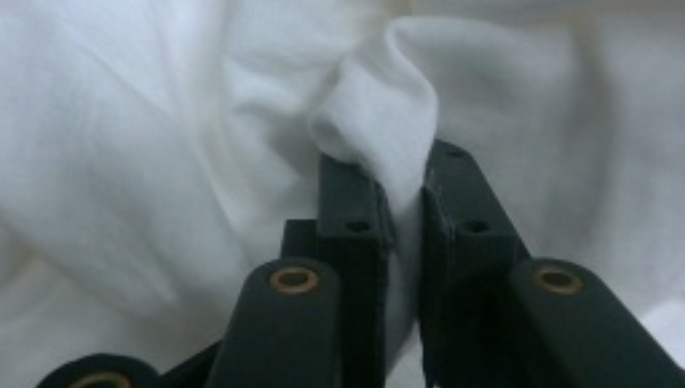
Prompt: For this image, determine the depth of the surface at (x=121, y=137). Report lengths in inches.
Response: 4.1 inches.

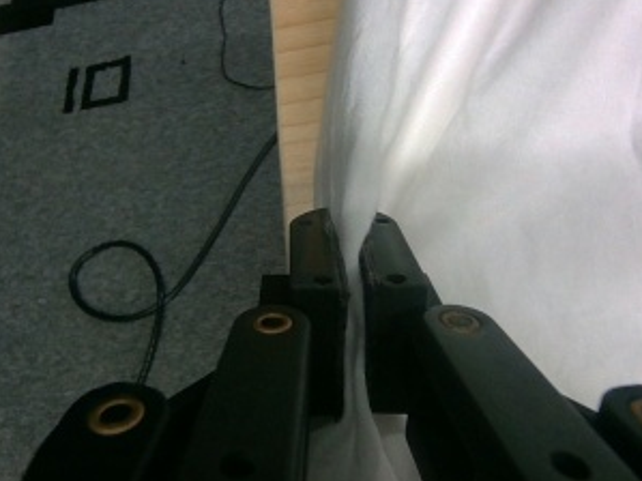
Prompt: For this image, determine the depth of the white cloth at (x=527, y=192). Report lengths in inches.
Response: 5.7 inches.

